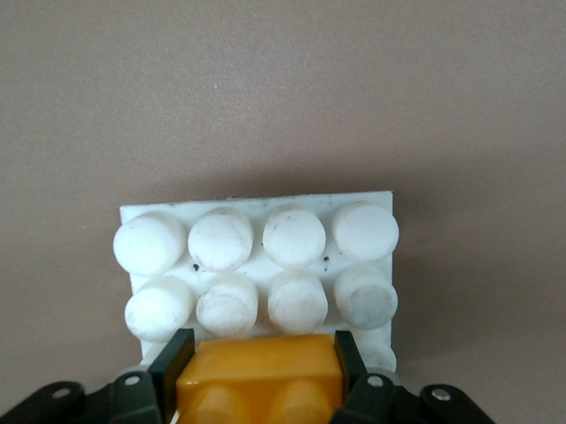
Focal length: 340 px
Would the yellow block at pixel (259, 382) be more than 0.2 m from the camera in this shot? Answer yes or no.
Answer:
No
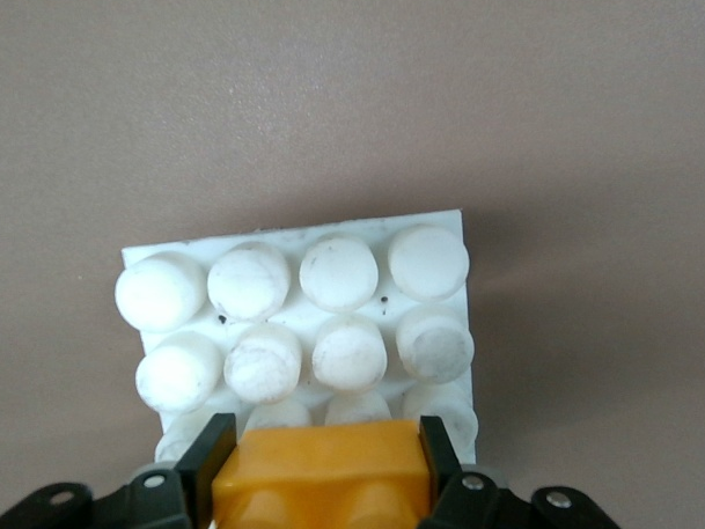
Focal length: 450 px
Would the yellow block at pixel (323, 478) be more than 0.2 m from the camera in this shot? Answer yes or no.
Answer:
No
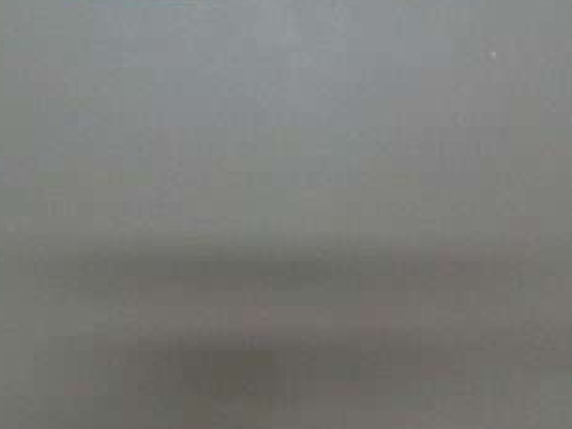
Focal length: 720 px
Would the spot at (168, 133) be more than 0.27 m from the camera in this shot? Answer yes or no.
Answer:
Yes
